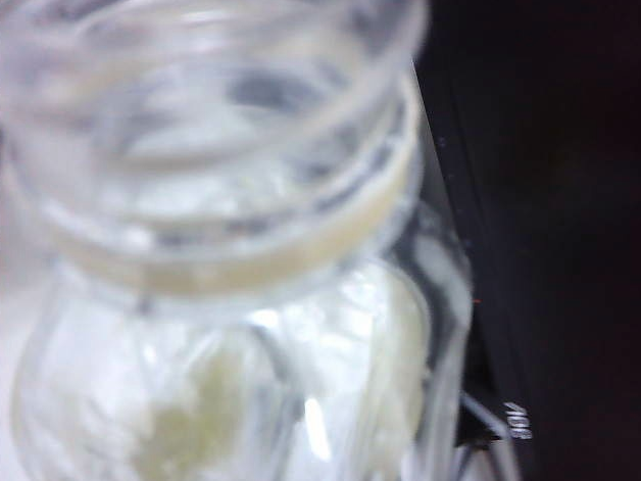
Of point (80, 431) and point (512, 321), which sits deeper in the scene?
Point (512, 321)

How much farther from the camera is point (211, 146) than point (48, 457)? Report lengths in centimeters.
Roughly 7.0 centimetres

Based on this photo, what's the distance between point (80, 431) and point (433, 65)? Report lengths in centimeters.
Roughly 21.4 centimetres

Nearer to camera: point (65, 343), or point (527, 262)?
Point (65, 343)

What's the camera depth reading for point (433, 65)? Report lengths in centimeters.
Roughly 22.2 centimetres

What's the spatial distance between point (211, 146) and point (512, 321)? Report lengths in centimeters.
Roughly 18.1 centimetres

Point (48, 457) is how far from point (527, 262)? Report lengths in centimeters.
Roughly 21.8 centimetres

